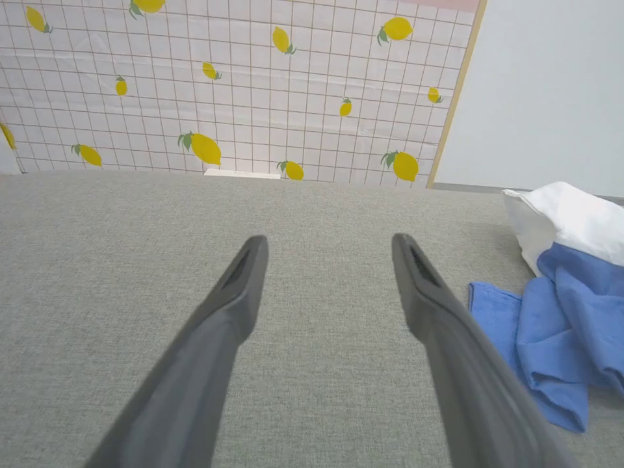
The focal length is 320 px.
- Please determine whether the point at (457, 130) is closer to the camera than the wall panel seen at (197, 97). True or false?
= false
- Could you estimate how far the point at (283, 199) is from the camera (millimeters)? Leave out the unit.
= 384
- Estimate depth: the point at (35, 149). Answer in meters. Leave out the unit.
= 0.899
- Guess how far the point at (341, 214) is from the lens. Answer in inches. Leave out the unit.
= 14.2
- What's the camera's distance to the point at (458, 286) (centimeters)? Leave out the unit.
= 27.1
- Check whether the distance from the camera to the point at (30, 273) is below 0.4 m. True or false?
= true
